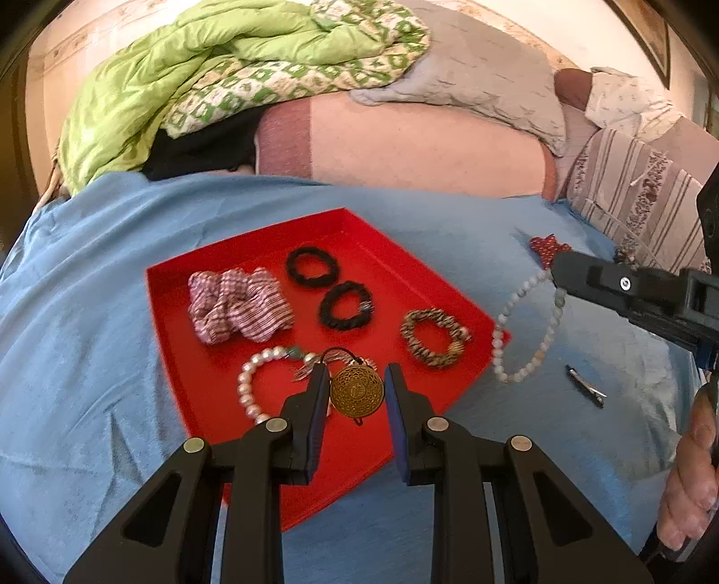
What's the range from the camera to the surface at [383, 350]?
The depth is 22.1 cm.

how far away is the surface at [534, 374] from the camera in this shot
It's roughly 22.0 cm from the lens.

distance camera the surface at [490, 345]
The camera is 22.5 cm from the surface at [490, 345].

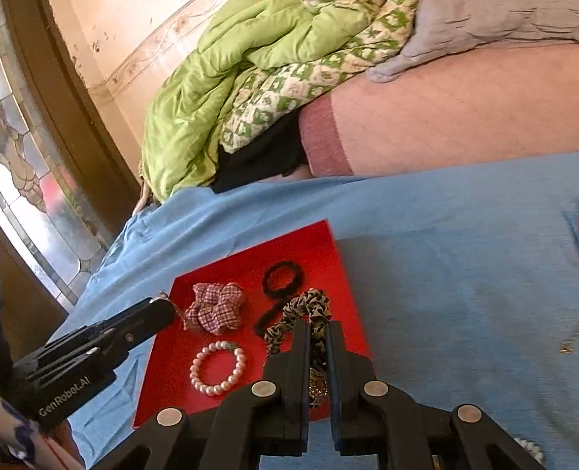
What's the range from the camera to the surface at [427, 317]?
The depth is 24.4 cm.

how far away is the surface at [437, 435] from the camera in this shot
It's roughly 5.9 cm from the lens.

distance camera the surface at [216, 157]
The camera is 72.2 cm from the surface at [216, 157].

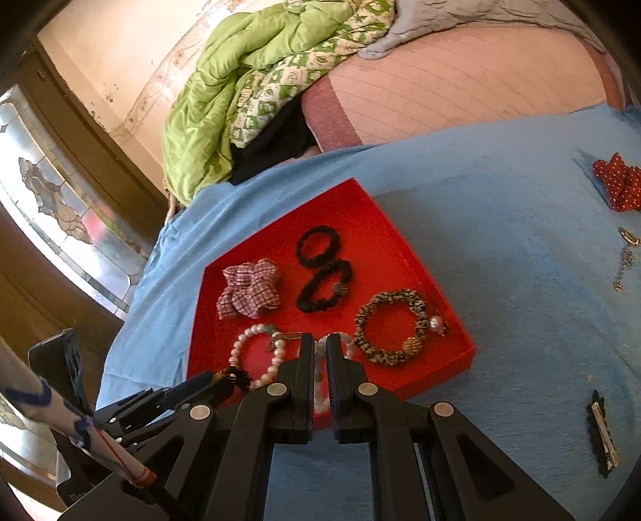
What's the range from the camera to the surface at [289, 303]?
The depth is 24.8 cm.

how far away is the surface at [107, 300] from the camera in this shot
It's roughly 73.5 cm from the lens.

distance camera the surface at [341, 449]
The camera is 13.7 cm from the surface at [341, 449].

